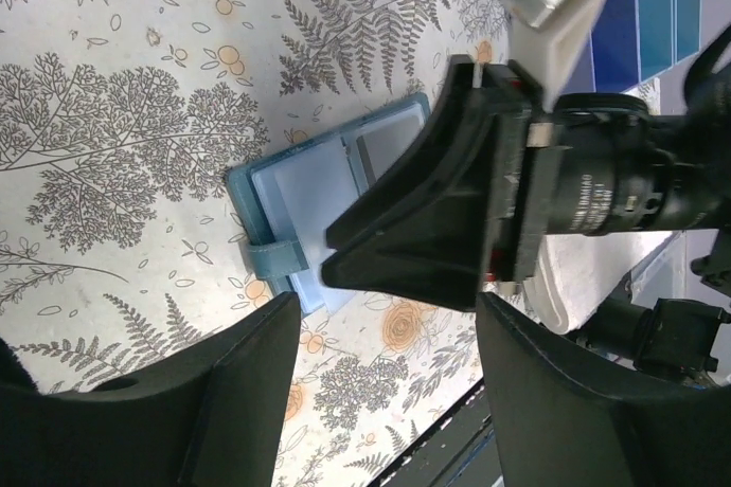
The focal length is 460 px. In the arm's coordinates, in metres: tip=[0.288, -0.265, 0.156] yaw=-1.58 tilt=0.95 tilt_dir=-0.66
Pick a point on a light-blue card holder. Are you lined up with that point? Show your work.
Light-blue card holder: at (296, 187)
Spot straight below the gripper: (226, 237)
Error right in the picture ≈ 0.039 m
Error up in the picture ≈ 0.026 m
Picture right, in the arm's axes = (cos(yaw), sin(yaw)) = (cos(-1.58), sin(-1.58)) = (-0.009, -1.000)
Picture up, in the arm's axes = (-sin(yaw), cos(yaw)) = (1.000, -0.009)
Move = error right * picture right + error up * picture up = 0.039 * (-0.009, -1.000) + 0.026 * (1.000, -0.009) = (0.026, -0.039) m
Goal = tip + move = (0.288, -0.265) + (0.026, -0.039) = (0.314, -0.304) m
Distance to move = sqrt(0.026^2 + (-0.039)^2) = 0.047 m
Lined up (within 0.02 m)? 0.047 >= 0.02, so no
